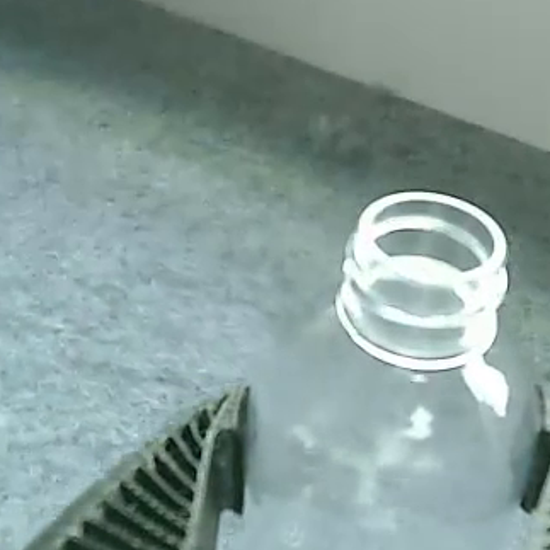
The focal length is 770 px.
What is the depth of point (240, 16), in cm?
55.5
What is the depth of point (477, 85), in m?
0.49
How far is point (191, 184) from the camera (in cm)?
40.6
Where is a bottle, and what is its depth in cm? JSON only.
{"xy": [394, 423], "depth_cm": 10.2}
